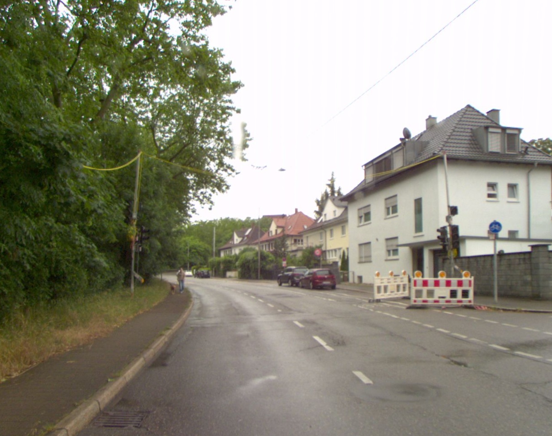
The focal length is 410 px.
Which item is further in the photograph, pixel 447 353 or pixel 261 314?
pixel 261 314

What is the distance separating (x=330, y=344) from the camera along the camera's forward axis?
28.3 ft

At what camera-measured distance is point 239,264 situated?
62.4 meters

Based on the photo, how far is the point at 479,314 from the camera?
43.3 feet

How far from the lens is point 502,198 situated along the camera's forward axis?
25.6 meters

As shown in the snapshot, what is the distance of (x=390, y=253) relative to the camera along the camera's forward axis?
30.0m

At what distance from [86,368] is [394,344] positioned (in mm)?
6136

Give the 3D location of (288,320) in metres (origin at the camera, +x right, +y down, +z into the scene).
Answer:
(0.39, 3.24, 12.66)

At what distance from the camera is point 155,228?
17.8 meters

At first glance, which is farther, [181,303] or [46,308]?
[181,303]

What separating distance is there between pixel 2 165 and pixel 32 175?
15.6 inches

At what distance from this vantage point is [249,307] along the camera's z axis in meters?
16.9

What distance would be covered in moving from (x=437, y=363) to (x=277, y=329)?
4.66 meters

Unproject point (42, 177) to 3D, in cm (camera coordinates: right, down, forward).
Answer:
(-357, -60, 627)

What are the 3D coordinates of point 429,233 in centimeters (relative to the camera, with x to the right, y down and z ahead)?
(919, 104, 2534)

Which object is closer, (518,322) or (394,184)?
(518,322)

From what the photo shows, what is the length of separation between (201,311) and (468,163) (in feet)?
60.4

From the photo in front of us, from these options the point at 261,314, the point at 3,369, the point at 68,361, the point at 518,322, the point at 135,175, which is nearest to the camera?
the point at 3,369

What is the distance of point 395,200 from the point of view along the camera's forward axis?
29626 millimetres

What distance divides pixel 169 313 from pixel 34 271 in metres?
5.64

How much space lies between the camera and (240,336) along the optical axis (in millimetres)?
9745

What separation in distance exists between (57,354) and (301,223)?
2692 inches

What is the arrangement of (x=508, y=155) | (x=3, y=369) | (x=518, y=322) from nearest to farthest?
1. (x=3, y=369)
2. (x=518, y=322)
3. (x=508, y=155)
